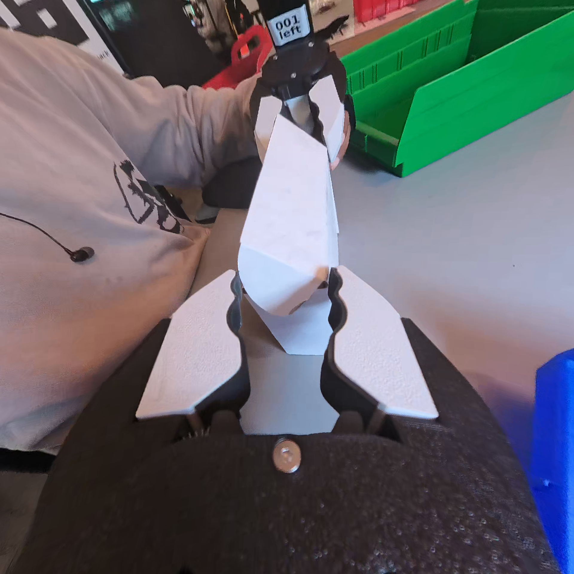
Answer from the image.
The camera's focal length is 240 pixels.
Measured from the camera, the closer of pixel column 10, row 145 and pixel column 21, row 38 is pixel column 10, row 145.
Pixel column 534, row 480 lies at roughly 11.7 centimeters from the camera.
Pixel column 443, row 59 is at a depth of 41.5 centimeters.
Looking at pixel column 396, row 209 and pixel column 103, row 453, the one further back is pixel column 396, row 209.
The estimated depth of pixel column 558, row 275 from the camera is 20.0 centimeters.
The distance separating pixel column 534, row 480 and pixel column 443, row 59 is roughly 58.9 centimeters.
